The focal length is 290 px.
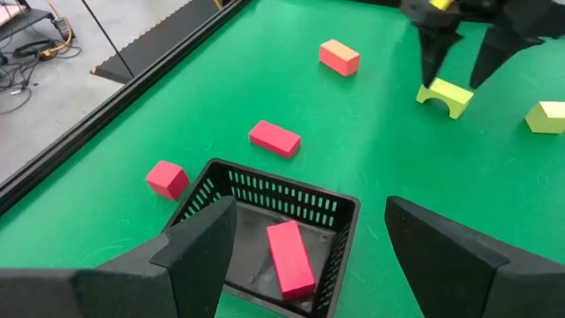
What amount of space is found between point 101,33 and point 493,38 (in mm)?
3087

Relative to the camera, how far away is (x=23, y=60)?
7.591 feet

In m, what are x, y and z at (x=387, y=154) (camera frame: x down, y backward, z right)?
(-0.010, -0.368, 0.133)

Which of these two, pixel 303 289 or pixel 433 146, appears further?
pixel 433 146

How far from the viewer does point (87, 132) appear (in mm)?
402

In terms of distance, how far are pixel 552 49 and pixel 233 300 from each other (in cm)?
64.5

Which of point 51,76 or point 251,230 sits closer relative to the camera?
point 251,230

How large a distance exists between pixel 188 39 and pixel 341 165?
0.39m

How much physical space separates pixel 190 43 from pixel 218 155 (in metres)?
0.27

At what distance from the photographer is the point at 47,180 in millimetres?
367

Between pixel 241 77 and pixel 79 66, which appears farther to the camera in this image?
pixel 79 66

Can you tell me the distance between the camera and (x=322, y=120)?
412 mm

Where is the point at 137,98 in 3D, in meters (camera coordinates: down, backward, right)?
(-0.102, -0.457, -0.237)

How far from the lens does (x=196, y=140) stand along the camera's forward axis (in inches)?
15.74

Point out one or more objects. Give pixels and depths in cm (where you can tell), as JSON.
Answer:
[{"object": "black mesh tray", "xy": [264, 187]}, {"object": "magenta block", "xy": [290, 256], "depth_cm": 26.9}]

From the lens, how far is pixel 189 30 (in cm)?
238.3

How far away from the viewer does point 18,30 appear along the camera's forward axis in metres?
2.31

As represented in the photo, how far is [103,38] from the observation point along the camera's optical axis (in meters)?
2.49
